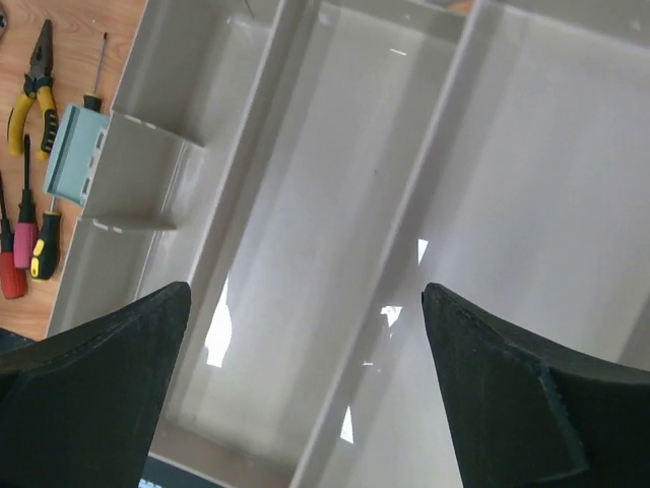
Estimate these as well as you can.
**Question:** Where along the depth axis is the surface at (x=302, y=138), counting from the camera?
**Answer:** 31.3 cm.

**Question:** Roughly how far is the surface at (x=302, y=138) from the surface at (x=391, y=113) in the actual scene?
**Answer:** 7.2 cm.

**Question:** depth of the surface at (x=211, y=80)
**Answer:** 44.4 cm.

